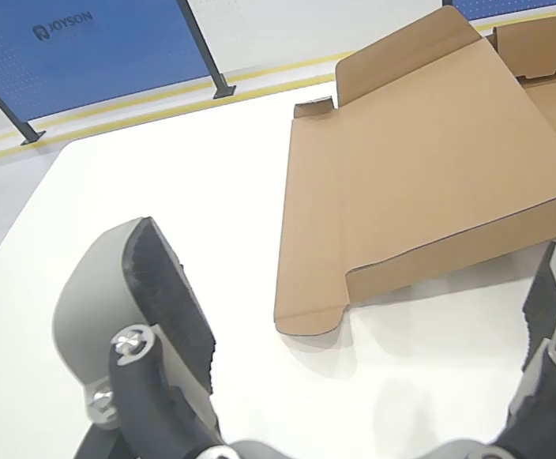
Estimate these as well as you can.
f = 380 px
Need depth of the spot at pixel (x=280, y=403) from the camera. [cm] 28.2
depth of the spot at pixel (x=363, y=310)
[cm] 30.6
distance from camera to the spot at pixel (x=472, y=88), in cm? 36.4
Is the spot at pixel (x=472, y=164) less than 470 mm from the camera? yes
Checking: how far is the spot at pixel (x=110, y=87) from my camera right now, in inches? 104.9
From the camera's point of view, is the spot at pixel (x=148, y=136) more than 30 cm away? yes
